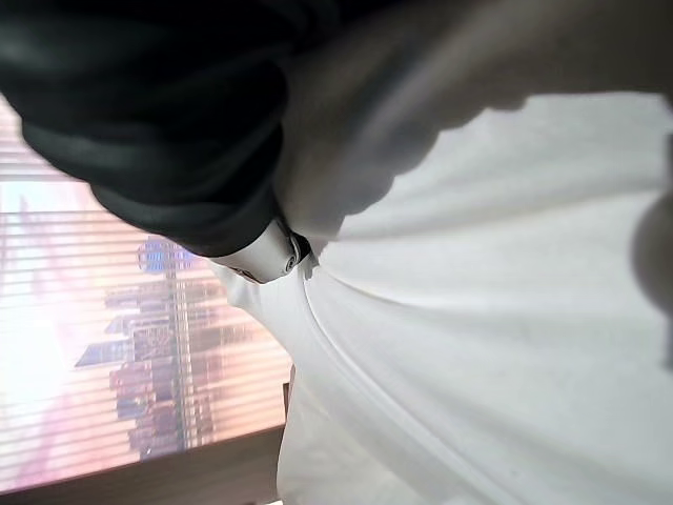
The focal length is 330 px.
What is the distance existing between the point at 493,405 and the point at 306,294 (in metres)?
0.07

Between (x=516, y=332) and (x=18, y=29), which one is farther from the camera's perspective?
(x=516, y=332)

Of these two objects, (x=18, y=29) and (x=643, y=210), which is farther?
(x=643, y=210)

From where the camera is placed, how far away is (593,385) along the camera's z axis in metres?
0.07

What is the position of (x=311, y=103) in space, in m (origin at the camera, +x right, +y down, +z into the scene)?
(-0.002, -0.041, 0.084)

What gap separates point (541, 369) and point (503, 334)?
0.037ft

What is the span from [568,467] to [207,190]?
10.9 centimetres

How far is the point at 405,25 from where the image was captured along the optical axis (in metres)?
0.07

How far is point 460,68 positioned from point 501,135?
0.056ft

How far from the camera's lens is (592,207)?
69 millimetres

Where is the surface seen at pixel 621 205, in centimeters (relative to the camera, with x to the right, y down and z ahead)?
(5.9, -1.2, 6.6)

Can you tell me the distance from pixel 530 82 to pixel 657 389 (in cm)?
7.1

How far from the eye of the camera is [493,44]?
0.07m

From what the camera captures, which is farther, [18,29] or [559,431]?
[559,431]

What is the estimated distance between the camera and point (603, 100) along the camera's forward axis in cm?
7.1

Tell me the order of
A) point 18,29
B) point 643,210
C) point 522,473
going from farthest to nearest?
1. point 522,473
2. point 643,210
3. point 18,29

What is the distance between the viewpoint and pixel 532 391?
8.4cm

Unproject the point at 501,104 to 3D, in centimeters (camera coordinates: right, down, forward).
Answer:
(3.9, -3.6, 7.3)

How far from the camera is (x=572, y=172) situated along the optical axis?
69 millimetres

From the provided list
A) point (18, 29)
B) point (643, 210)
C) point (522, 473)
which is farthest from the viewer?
point (522, 473)

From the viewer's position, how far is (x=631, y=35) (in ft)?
0.23

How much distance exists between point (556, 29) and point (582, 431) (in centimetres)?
9.3

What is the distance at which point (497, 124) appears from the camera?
7.5 centimetres
